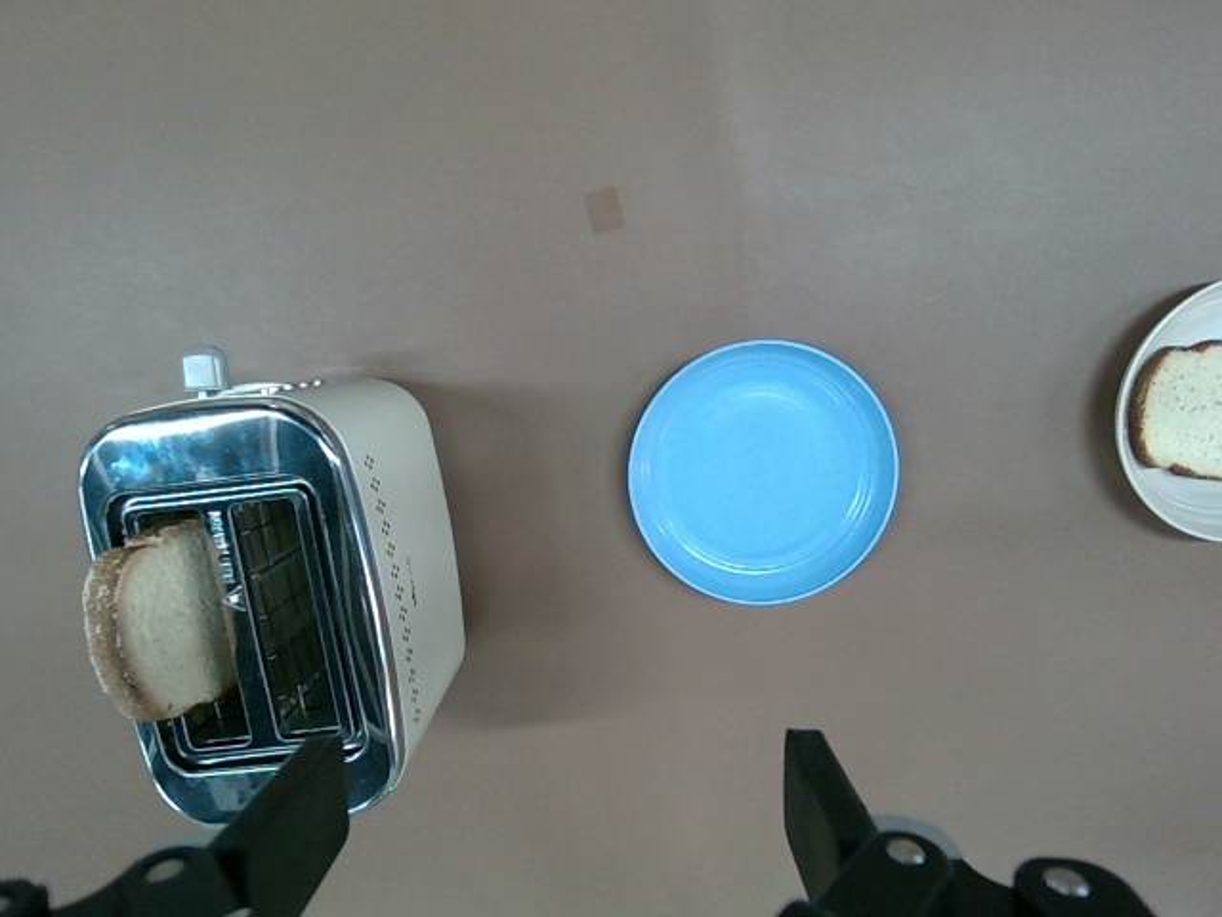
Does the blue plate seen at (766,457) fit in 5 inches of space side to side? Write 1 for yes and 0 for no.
0
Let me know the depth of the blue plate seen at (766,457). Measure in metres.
0.558 metres
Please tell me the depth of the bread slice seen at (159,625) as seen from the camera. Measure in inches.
14.9 inches
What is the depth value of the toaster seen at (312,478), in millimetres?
388 millimetres
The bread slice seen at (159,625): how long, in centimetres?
9.5 centimetres
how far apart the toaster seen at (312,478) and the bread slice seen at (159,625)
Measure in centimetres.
10.8 centimetres
